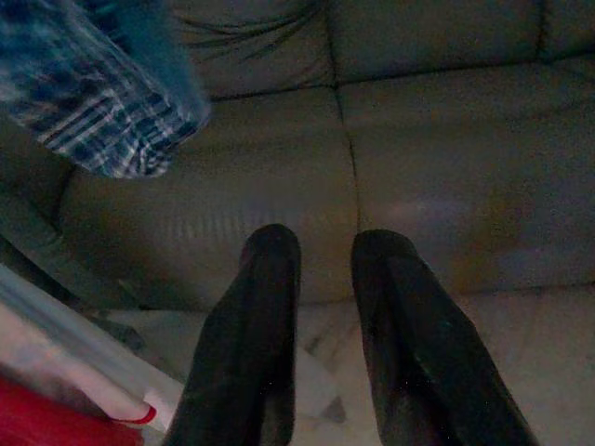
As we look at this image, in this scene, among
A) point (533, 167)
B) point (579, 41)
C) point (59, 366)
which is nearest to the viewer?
point (59, 366)

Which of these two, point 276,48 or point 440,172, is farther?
point 276,48

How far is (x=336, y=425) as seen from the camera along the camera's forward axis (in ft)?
2.457

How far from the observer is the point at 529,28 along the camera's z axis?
2.915 ft

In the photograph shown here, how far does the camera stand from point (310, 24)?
0.955 m

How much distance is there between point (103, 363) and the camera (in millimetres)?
494

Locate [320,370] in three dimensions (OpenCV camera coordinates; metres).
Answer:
(0.050, 0.326, 0.829)

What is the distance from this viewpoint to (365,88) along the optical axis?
90.3cm

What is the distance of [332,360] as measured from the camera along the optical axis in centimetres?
84.1

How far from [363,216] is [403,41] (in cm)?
53.8

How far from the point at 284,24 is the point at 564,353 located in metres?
0.992

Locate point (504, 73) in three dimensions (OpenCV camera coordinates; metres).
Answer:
(0.472, -0.339, 0.849)

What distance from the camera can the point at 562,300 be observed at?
0.870 meters

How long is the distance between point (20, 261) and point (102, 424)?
19.48 inches

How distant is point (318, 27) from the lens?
37.83 inches

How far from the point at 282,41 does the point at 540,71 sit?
1.996ft

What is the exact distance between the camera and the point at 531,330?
83.5cm

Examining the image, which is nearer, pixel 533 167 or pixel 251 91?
pixel 533 167

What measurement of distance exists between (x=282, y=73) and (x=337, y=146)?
0.364 metres

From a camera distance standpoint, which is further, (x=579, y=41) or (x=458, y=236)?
(x=579, y=41)

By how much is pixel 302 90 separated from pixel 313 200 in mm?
428

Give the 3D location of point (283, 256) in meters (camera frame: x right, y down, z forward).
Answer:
(-0.003, 0.007, 0.079)

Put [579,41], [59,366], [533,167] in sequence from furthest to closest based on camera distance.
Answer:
[579,41] > [533,167] > [59,366]
